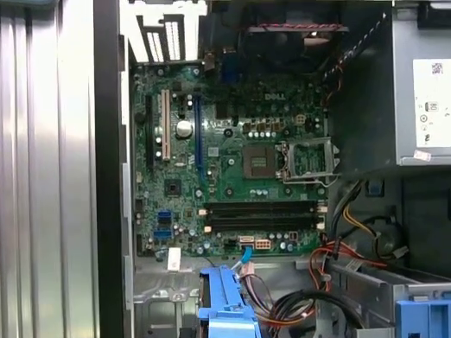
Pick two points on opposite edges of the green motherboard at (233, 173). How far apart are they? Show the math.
Actual span ≈ 21.6 cm
Endpoints: (232, 85), (234, 254)
Apparent span = √((234 - 232)² + (254 - 85)²) = 169 px
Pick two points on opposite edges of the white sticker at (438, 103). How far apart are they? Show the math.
Actual span ≈ 7.8 cm
Endpoints: (436, 59), (440, 147)
Apparent span = √((440 - 436)² + (147 - 59)²) = 88 px
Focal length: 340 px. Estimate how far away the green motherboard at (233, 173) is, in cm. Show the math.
Depth = focal length × actual span / apparent span = 340 × 21.6 / 169 = 43.5 cm
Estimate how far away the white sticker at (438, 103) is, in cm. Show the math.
Depth = focal length × actual span / apparent span = 340 × 7.8 / 88 = 30.1 cm
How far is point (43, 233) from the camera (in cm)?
44.6
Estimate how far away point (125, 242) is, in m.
0.280
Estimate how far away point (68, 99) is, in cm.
44.6
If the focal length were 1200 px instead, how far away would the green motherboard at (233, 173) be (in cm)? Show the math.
Depth = focal length × actual span / apparent span = 1200 × 21.6 / 169 = 153.4 cm
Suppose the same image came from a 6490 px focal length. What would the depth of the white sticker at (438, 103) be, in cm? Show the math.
Depth = focal length × actual span / apparent span = 6490 × 7.8 / 88 = 575.2 cm
